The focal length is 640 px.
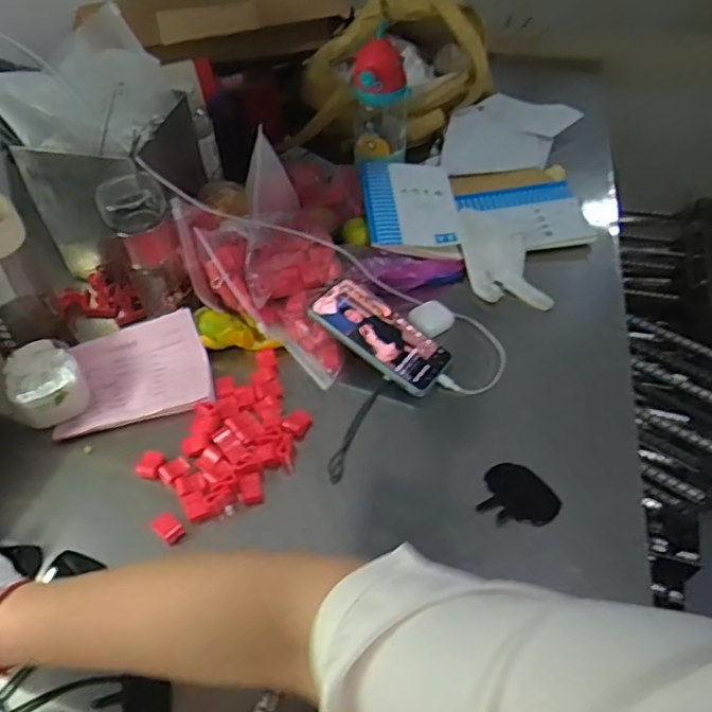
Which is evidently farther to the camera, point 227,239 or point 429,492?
point 429,492

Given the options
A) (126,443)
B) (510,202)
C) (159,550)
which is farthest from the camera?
(510,202)

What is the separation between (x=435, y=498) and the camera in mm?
1102

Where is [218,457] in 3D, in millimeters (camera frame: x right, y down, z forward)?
(-139, 103, 653)

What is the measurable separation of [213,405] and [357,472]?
0.534 metres

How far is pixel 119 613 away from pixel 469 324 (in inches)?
19.50

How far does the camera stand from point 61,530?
0.619 m

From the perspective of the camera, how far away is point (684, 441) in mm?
836

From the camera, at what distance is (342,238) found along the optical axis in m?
0.834

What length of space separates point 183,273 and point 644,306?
99.6cm

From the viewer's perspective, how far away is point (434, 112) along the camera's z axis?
0.937 meters

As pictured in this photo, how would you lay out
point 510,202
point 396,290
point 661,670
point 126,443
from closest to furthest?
1. point 661,670
2. point 126,443
3. point 396,290
4. point 510,202

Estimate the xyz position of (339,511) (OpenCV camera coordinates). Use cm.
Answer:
(-3.1, 29.4, 121.9)

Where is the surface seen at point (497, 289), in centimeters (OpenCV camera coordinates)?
(17.3, -8.1, 78.7)

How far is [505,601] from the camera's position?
315 mm

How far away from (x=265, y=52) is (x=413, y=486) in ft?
2.496

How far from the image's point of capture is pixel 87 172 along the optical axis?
705 mm

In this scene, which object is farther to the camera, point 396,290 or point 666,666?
point 396,290

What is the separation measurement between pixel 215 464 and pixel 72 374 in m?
0.192

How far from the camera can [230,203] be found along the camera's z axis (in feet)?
2.634

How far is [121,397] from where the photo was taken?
0.718 metres

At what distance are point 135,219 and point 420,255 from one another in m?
0.342

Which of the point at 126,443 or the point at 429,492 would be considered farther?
the point at 429,492
